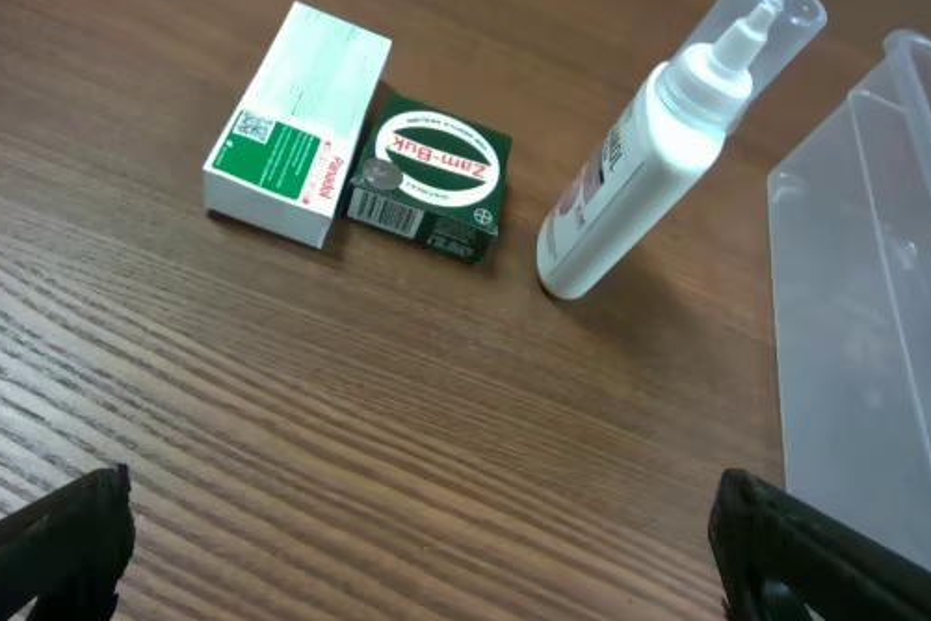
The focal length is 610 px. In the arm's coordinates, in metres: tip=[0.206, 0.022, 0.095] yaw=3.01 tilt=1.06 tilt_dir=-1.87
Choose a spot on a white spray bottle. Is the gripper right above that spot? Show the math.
White spray bottle: pixel (668, 138)
Where the gripper would land: (312, 586)
Gap right in the picture ≈ 0.089 m
Gap up in the picture ≈ 0.128 m
Picture right, in the arm's axes = (cos(yaw), sin(yaw)) = (cos(3.01), sin(3.01)) = (-0.991, 0.131)
Picture up, in the arm's axes = (-sin(yaw), cos(yaw)) = (-0.131, -0.991)
Move = gap right · picture right + gap up · picture up = 0.089 · (-0.991, 0.131) + 0.128 · (-0.131, -0.991) = (-0.105, -0.115) m
Goal = tip + move = (0.206, 0.022) + (-0.105, -0.115) = (0.101, -0.093) m
Length of the move = √((-0.105)² + (-0.115)²) = 0.156 m
Lined up (within 0.02 m)? 0.156 ≥ 0.02, so no
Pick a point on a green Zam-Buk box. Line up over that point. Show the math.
Green Zam-Buk box: pixel (428, 186)
Where the gripper would land: (312, 586)
Gap right in the picture ≈ 0.028 m
Gap up in the picture ≈ 0.150 m
Picture right, in the arm's axes = (cos(yaw), sin(yaw)) = (cos(3.01), sin(3.01)) = (-0.991, 0.131)
Picture up, in the arm's axes = (-sin(yaw), cos(yaw)) = (-0.131, -0.991)
Move = gap right · picture right + gap up · picture up = 0.028 · (-0.991, 0.131) + 0.150 · (-0.131, -0.991) = (-0.047, -0.145) m
Goal = tip + move = (0.206, 0.022) + (-0.047, -0.145) = (0.159, -0.123) m
Length of the move = √((-0.047)² + (-0.145)²) = 0.152 m
Already lined up (within 0.02 m)? 0.152 ≥ 0.02, so no
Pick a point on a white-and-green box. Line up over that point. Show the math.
White-and-green box: pixel (300, 123)
Where the gripper would land: (312, 586)
Gap right in the picture ≈ -0.028 m
Gap up in the picture ≈ 0.168 m
Picture right, in the arm's axes = (cos(yaw), sin(yaw)) = (cos(3.01), sin(3.01)) = (-0.991, 0.131)
Picture up, in the arm's axes = (-sin(yaw), cos(yaw)) = (-0.131, -0.991)
Move = gap right · picture right + gap up · picture up = -0.028 · (-0.991, 0.131) + 0.168 · (-0.131, -0.991) = (0.006, -0.170) m
Goal = tip + move = (0.206, 0.022) + (0.006, -0.170) = (0.212, -0.148) m
Length of the move = √(0.006² + (-0.170)²) = 0.170 m
Already lined up (within 0.02 m)? 0.170 ≥ 0.02, so no
